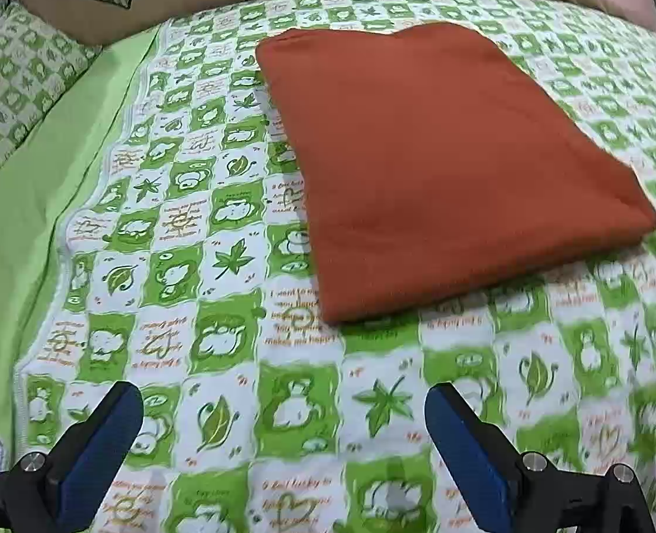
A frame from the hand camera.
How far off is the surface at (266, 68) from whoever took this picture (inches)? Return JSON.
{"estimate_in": 12.9}
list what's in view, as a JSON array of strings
["folded rust-orange cloth", "green and white checked bedspread", "plain light green fabric", "green and white patterned pillow", "two black and blue gripper fingers"]
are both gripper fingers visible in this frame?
Yes, both fingers show at the bottom of the frame.
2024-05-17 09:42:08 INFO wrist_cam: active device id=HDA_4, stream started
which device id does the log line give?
The log line gives device id HDA_4.
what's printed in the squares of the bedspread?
The squares show cartoon animals, leaves, hearts and lines of lettering.
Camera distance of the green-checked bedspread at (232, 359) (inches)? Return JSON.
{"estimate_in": 7.1}
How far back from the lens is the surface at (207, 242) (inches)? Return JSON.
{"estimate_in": 9.3}
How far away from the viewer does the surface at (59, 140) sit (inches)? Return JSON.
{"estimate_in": 14.6}
